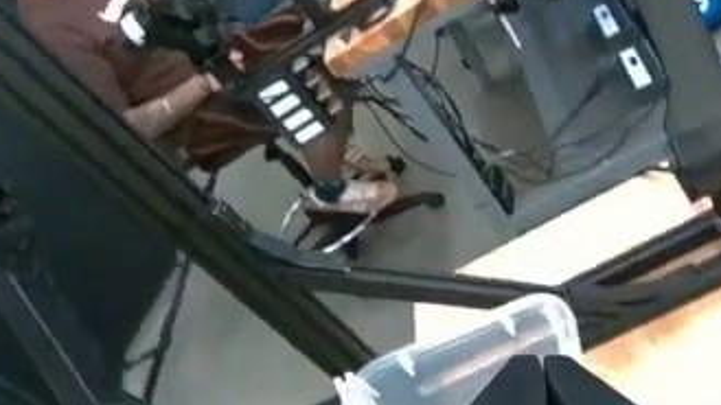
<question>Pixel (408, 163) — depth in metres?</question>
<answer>about 2.71 metres</answer>
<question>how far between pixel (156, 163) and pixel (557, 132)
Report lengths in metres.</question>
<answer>about 1.61 metres</answer>
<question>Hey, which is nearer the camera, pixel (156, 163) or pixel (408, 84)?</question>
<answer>pixel (156, 163)</answer>
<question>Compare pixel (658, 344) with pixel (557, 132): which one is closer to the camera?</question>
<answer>pixel (658, 344)</answer>
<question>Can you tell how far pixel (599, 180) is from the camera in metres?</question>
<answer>about 1.70 metres</answer>
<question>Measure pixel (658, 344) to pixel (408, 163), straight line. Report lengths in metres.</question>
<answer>about 2.16 metres</answer>
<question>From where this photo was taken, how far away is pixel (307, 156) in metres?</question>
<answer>about 1.95 metres</answer>
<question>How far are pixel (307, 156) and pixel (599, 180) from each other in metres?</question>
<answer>about 0.76 metres</answer>
